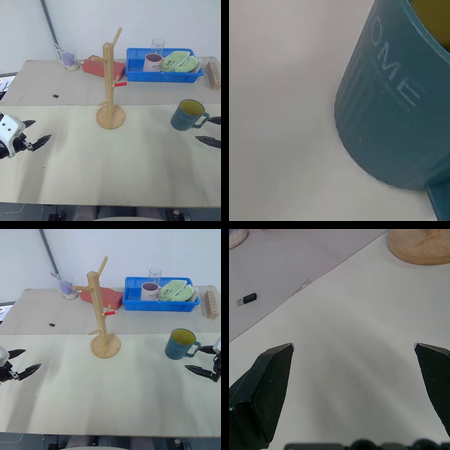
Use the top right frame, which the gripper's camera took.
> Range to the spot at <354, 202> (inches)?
The depth is 7.5 in.
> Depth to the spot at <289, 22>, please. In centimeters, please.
22.6 cm.
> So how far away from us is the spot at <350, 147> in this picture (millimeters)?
Approximately 197 mm.
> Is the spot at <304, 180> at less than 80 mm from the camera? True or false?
false
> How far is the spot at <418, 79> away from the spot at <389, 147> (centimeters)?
roughly 4.2 cm
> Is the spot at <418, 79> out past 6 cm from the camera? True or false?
true
